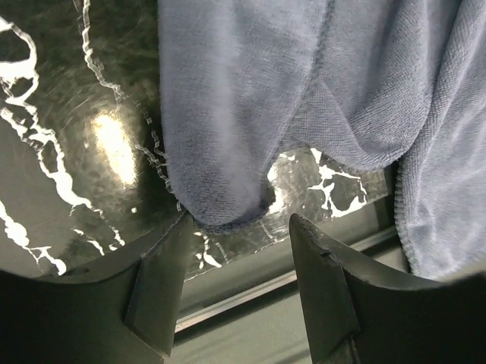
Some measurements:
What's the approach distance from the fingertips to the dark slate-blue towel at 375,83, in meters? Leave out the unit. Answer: 0.055
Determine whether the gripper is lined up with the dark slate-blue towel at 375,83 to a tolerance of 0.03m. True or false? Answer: false
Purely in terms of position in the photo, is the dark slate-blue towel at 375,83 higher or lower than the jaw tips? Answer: higher
